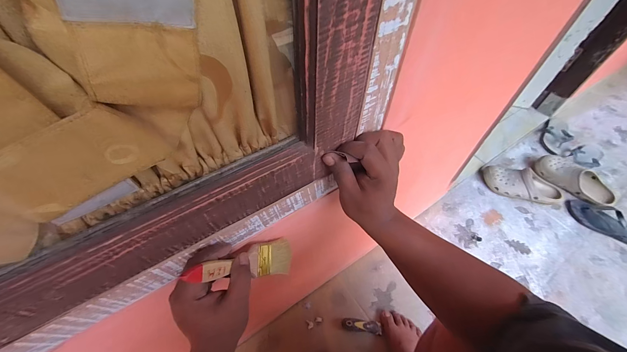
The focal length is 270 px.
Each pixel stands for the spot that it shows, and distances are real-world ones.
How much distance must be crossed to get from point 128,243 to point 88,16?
18.5cm

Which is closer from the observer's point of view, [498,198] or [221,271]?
[221,271]

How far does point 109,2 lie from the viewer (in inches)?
5.68

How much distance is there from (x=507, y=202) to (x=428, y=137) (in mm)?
490

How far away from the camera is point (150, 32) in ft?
0.54

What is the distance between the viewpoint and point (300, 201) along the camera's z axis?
374mm

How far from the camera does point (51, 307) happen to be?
0.24 meters

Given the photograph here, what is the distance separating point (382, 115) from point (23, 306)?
400 mm

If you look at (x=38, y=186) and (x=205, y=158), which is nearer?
(x=38, y=186)

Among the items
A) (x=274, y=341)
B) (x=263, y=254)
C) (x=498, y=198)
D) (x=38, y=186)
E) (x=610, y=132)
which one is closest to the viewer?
(x=38, y=186)

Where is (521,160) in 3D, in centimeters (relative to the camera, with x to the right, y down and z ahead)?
(89.3, -6.8, 113.9)

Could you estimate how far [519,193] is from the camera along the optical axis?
3.310 ft

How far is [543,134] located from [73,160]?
163.8cm

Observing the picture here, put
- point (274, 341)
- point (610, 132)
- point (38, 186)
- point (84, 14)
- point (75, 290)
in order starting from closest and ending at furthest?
point (84, 14) < point (38, 186) < point (75, 290) < point (274, 341) < point (610, 132)

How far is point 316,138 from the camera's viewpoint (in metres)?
0.29

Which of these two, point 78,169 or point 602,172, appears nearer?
point 78,169

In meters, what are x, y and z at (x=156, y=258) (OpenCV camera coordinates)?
(-0.167, 0.088, 0.283)

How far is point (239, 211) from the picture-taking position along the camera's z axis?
309 mm

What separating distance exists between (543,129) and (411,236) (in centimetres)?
135.1

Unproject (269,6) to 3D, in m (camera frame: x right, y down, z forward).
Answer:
(-0.035, -0.134, 0.210)

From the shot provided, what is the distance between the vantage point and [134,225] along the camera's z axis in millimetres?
244

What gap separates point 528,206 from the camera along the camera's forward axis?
39.91 inches

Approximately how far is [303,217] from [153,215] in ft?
2.11
